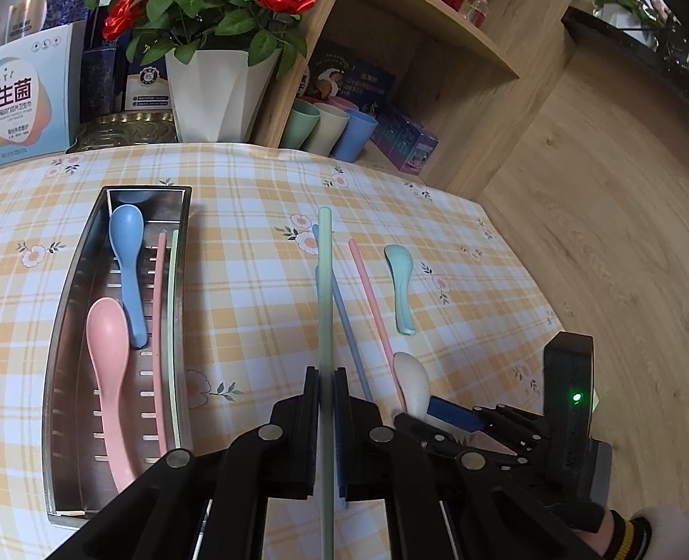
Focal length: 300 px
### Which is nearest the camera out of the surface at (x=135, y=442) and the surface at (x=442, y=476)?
the surface at (x=442, y=476)

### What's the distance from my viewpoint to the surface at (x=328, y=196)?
416mm

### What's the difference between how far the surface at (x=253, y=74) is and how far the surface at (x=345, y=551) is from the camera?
182mm

